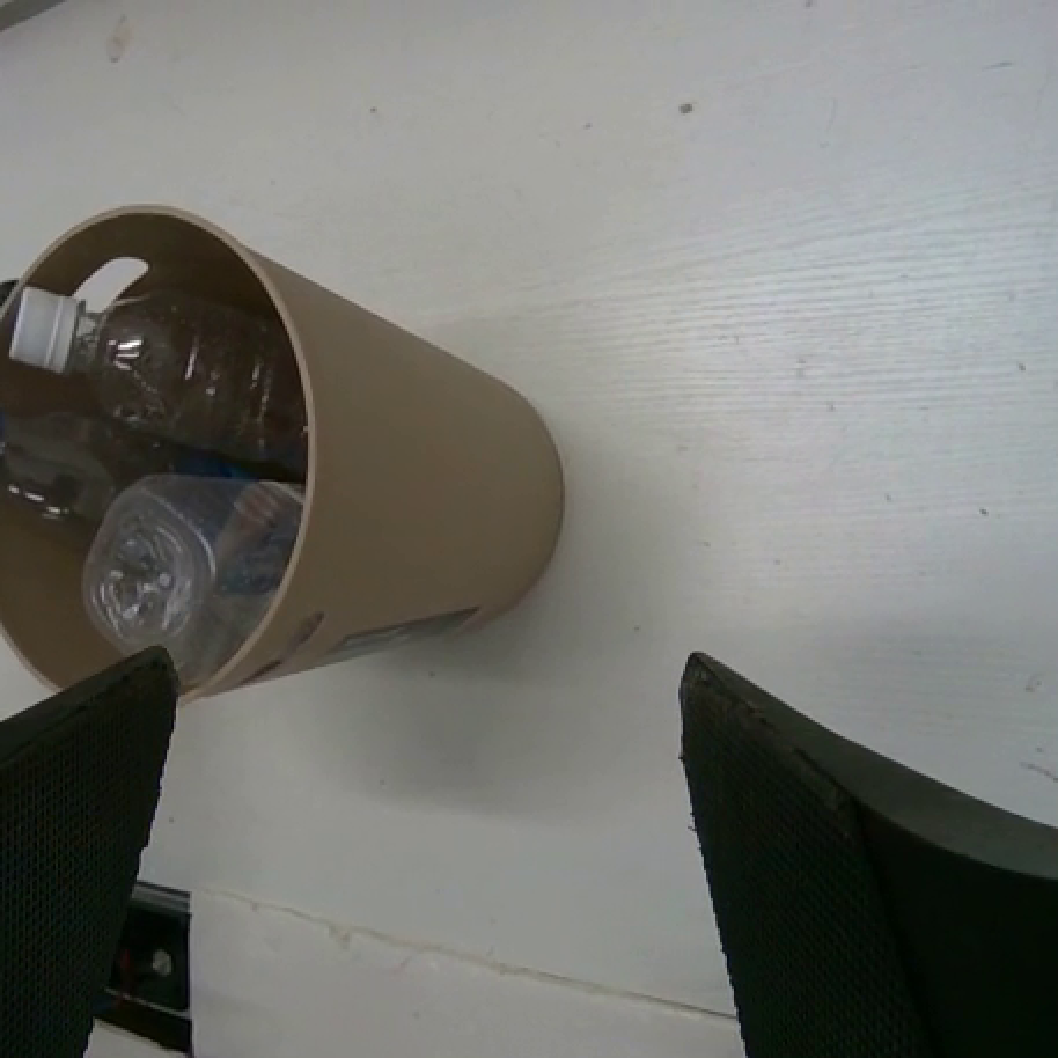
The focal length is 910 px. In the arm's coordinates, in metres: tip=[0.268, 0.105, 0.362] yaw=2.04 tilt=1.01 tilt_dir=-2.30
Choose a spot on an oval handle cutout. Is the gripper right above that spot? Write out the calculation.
Oval handle cutout: pixel (116, 281)
Spot straight below the gripper: (797, 618)
Gap right in the picture ≈ -0.246 m
Gap up in the picture ≈ 0.145 m
Picture right, in the arm's axes = (cos(yaw), sin(yaw)) = (cos(2.04), sin(2.04)) = (-0.452, 0.892)
Picture up, in the arm's axes = (-sin(yaw), cos(yaw)) = (-0.892, -0.452)
Move = gap right × picture right + gap up × picture up = -0.246 × (-0.452, 0.892) + 0.145 × (-0.892, -0.452) = (-0.018, -0.285) m
Target = tip + move = (0.268, 0.105) + (-0.018, -0.285) = (0.250, -0.180) m
Distance to move = √((-0.018)² + (-0.285)²) = 0.286 m
Lined up (within 0.02 m)? 0.286 ≥ 0.02, so no
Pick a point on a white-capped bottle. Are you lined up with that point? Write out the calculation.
White-capped bottle: pixel (174, 353)
Spot straight below the gripper: (797, 618)
Gap right in the picture ≈ -0.209 m
Gap up in the picture ≈ 0.109 m
Picture right, in the arm's axes = (cos(yaw), sin(yaw)) = (cos(2.04), sin(2.04)) = (-0.452, 0.892)
Picture up, in the arm's axes = (-sin(yaw), cos(yaw)) = (-0.892, -0.452)
Move = gap right × picture right + gap up × picture up = -0.209 × (-0.452, 0.892) + 0.109 × (-0.892, -0.452) = (-0.003, -0.236) m
Target = tip + move = (0.268, 0.105) + (-0.003, -0.236) = (0.265, -0.131) m
Distance to move = √((-0.003)² + (-0.236)²) = 0.236 m
Lined up (within 0.02 m)? 0.236 ≥ 0.02, so no
